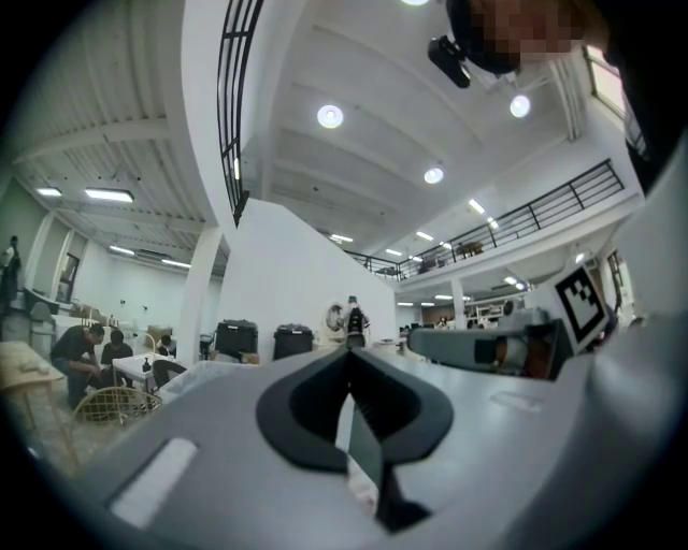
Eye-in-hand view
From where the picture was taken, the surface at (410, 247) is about 382.2 in away.
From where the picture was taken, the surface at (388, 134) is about 159.1 in away.
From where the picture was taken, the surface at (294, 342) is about 84.2 in away.
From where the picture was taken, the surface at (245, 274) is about 107.4 in away.
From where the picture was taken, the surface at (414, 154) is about 178.9 in away.
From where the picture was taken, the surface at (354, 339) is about 104.4 in away.
